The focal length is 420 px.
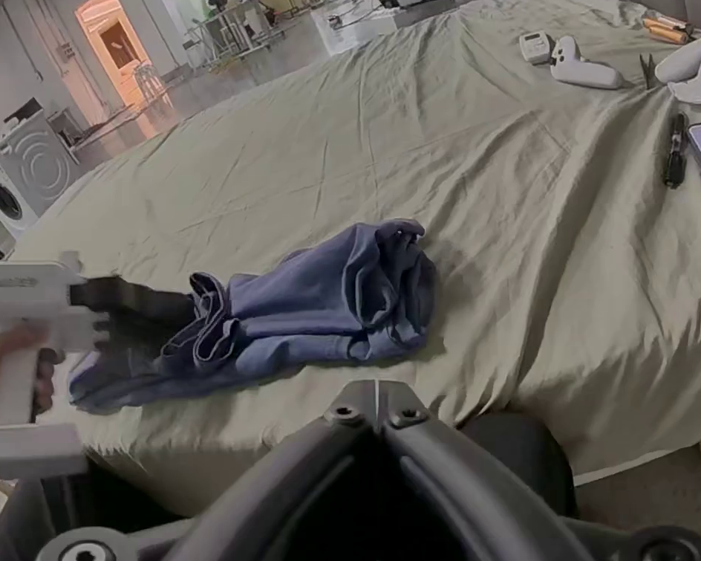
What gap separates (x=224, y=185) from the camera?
2.298ft

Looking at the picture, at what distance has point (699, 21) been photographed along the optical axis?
42.5cm

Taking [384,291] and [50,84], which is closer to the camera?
[384,291]

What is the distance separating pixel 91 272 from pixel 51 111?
7818mm

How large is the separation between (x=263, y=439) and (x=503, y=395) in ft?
0.60

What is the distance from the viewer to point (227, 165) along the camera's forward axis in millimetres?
770

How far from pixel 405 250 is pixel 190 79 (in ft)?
21.92

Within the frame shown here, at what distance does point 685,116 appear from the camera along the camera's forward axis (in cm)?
34.5

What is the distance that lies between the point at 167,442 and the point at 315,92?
781 mm

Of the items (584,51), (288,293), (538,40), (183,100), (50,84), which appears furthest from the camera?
(50,84)

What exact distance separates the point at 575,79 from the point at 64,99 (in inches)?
330.36

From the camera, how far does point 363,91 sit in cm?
76.1

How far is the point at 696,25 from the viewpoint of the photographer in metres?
0.43

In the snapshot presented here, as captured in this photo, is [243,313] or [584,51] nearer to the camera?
[243,313]

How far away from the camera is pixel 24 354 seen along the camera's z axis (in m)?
0.32

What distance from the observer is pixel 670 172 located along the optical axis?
31.0 cm

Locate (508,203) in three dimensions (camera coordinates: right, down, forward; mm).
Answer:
(154, -72, 387)

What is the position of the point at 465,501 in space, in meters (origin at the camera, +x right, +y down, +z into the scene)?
(0.021, 0.042, 0.071)

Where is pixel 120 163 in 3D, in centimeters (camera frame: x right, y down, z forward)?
(-77.2, -35.7, 123.7)

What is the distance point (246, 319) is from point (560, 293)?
0.28 m

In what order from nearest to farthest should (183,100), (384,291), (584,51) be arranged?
(384,291)
(584,51)
(183,100)

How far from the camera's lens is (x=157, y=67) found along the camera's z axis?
6221 millimetres

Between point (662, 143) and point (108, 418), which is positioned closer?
point (662, 143)
